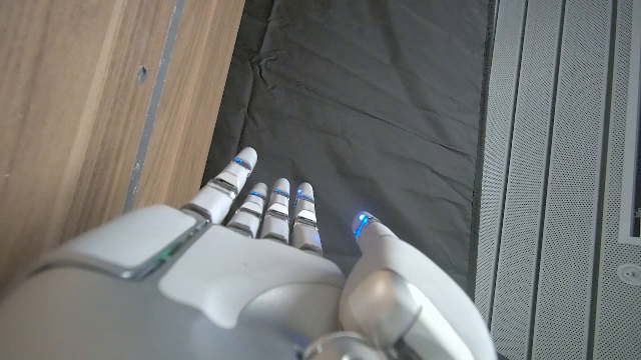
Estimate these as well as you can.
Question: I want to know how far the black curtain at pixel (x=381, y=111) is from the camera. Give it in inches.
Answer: 25.6

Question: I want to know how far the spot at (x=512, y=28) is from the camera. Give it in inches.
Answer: 52.0

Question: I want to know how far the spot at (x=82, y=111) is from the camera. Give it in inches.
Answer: 5.9

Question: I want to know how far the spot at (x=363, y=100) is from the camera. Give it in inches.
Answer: 25.0

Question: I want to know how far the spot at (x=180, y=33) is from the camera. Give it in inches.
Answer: 10.0

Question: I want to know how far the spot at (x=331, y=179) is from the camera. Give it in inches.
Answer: 22.9

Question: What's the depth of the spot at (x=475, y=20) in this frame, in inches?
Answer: 31.7

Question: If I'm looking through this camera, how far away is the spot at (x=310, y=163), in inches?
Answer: 22.4

